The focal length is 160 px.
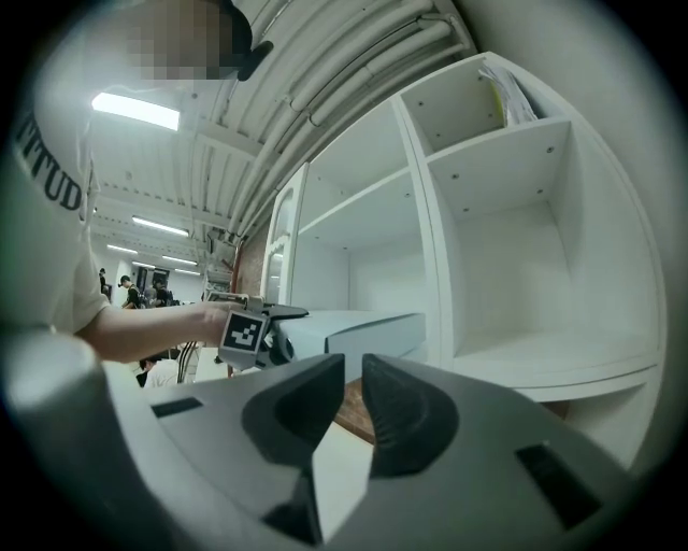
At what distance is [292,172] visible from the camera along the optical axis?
52.13 inches

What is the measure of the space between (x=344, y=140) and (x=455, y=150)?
1.375ft

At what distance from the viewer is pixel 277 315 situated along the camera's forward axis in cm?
26.6

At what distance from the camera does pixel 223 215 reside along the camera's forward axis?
8.425 feet

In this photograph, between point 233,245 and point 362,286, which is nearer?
point 362,286

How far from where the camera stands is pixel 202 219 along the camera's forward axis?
7.620 ft

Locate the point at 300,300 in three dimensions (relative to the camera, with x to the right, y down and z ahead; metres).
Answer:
(-0.145, 0.081, 0.483)

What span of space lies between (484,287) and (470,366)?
27.1 cm

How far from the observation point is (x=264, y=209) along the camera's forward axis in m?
1.945

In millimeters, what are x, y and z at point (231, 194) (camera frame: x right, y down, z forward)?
(-1791, -1240, 2045)

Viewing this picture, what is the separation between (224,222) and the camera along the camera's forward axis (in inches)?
102.99

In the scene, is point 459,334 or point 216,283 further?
point 216,283

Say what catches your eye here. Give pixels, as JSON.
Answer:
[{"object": "shelf", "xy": [547, 361]}]

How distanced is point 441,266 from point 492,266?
0.854 feet

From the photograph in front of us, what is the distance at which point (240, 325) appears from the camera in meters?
0.184

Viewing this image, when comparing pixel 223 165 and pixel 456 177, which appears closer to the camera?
pixel 456 177

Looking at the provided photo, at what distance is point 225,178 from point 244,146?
865 millimetres

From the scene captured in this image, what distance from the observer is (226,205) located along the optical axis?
2.285 meters
